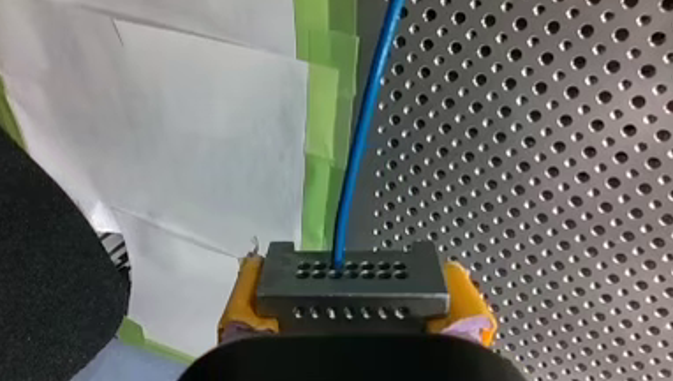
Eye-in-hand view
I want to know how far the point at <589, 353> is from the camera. ~0.450 metres
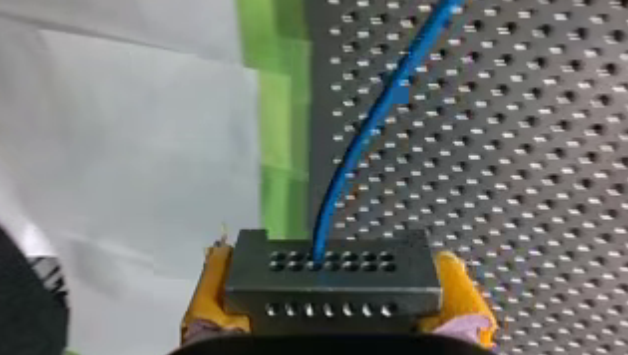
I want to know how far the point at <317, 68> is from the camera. ~0.425 metres
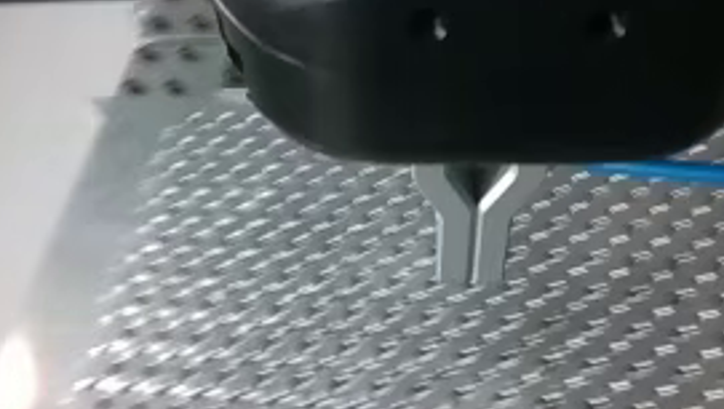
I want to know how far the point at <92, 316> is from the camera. ~0.450 metres
